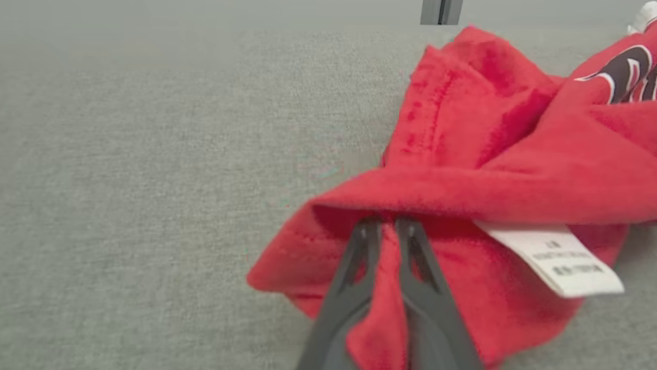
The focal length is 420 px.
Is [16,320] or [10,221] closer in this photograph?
[16,320]

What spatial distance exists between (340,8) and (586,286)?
625 mm

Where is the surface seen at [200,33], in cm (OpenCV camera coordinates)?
(-9.2, -11.1, 33.2)

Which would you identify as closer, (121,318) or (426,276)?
(426,276)

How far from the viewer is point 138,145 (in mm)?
214

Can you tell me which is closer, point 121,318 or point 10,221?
point 121,318

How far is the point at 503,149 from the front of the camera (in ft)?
0.51

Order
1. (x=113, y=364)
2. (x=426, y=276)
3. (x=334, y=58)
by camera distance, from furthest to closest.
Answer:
(x=334, y=58) > (x=113, y=364) > (x=426, y=276)

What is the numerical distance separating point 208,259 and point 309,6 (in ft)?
1.83

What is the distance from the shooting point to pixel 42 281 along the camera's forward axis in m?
0.16

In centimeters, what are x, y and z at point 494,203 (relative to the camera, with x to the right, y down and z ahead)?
(4.0, 0.5, 9.8)

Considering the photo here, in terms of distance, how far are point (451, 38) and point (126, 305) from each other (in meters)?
0.28

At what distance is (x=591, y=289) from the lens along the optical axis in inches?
3.30

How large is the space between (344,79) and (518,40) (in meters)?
0.16

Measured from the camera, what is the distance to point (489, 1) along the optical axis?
637 mm

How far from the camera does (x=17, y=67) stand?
0.29 meters

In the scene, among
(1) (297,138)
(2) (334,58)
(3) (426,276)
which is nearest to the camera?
(3) (426,276)

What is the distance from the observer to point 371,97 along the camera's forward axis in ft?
0.79

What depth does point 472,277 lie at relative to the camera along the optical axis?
10.5cm

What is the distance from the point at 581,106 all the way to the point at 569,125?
0.03 meters

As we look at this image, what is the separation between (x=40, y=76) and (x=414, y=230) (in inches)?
10.78

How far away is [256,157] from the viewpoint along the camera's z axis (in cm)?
20.3

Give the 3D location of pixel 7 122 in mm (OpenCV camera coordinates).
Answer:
(-160, -31, 236)
